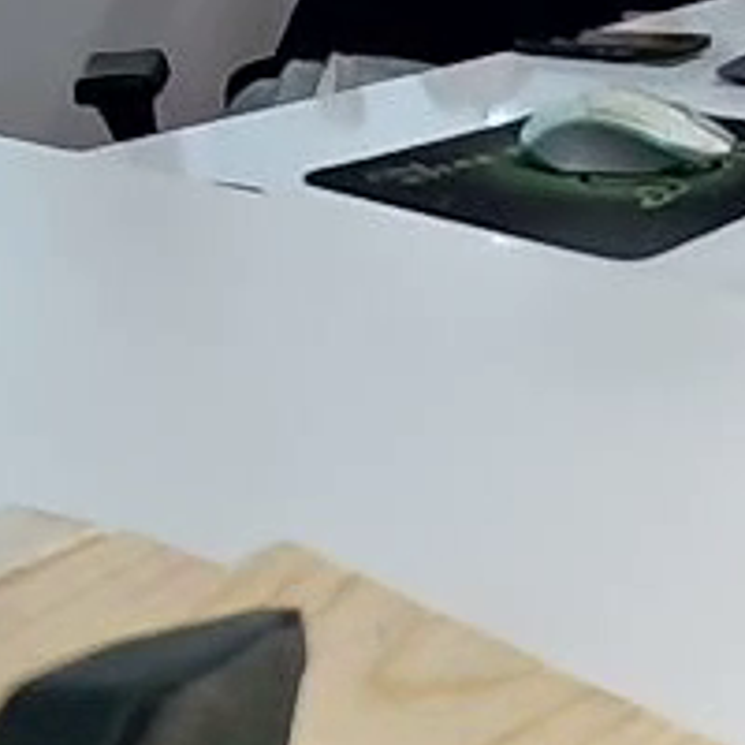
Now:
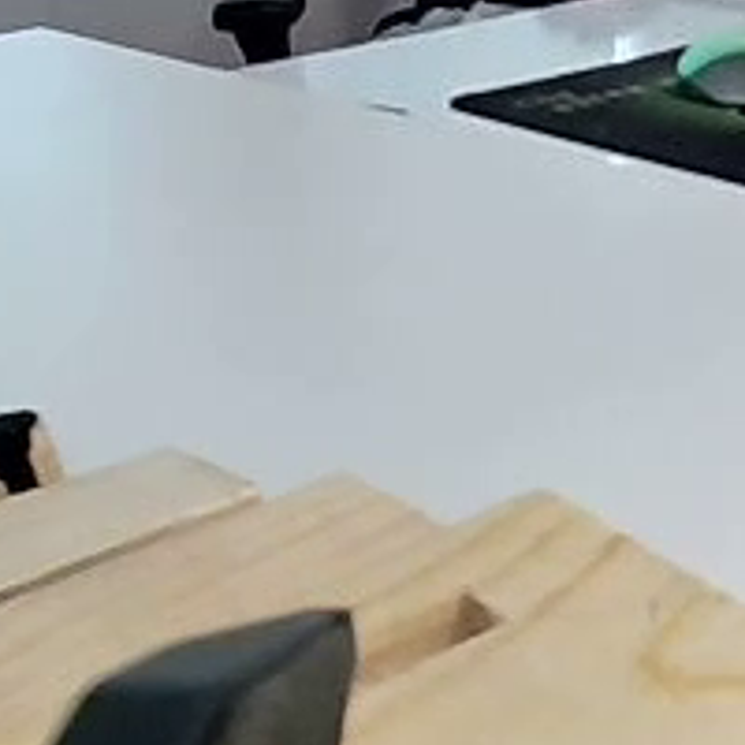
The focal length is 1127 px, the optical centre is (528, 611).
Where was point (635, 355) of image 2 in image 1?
[467, 424]
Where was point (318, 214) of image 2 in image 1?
[169, 296]
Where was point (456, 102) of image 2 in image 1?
[309, 177]
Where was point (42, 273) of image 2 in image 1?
out of view
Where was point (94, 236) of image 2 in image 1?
out of view
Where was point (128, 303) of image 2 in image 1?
out of view
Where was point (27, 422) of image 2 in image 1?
out of view
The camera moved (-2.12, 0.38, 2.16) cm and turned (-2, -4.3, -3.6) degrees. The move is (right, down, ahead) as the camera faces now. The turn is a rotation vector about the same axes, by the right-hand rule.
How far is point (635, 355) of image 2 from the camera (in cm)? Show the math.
Match in image 1: (467, 424)
Lens distortion: small
Corrected for the turn = (467, 424) rotated by (2, 4.3, 3.6) degrees = (565, 383)
Disparity in x = 565 − 635 = -70 px
Pixels from centre = 565 − 528 = 37 px
Depth = (focal length × move right − pixels from centre × move ahead) / disparity = (1127 × (-2.12) − 37 × 2.16) / (-70) = (-2389.24 − 79.92) / (-70) = -2469.16 / (-70) = 35.3 cm
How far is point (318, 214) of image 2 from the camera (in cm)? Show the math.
Match in image 1: (169, 296)
Lens distortion: small
Corrected for the turn = (169, 296) rotated by (2, 4.3, 3.6) degrees = (278, 241)
Disparity in x = 278 − 318 = -40 px
Pixels from centre = 278 − 528 = -250 px
Depth = (focal length × move right − pixels from centre × move ahead) / disparity = (1127 × (-2.12) − (-250) × 2.16) / (-40) = (-2389.24 − (-540)) / (-40) = -1849.24 / (-40) = 46.2 cm
